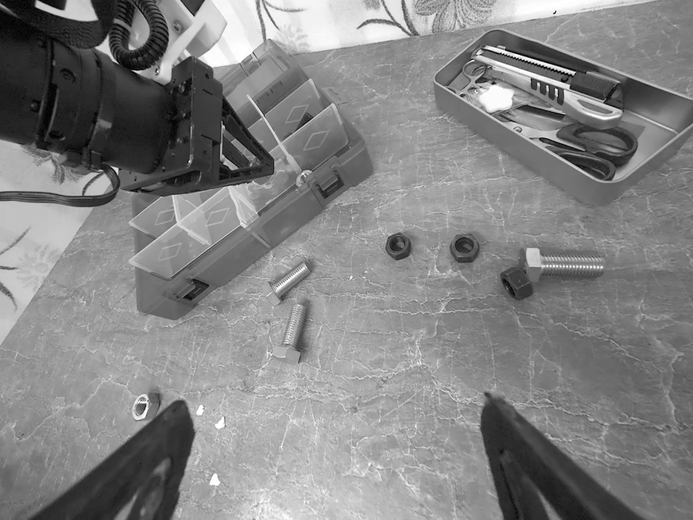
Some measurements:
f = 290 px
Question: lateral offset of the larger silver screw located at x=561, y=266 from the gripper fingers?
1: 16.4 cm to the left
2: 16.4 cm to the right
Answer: 2

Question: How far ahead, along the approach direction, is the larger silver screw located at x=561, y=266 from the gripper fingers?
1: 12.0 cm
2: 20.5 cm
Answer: 1

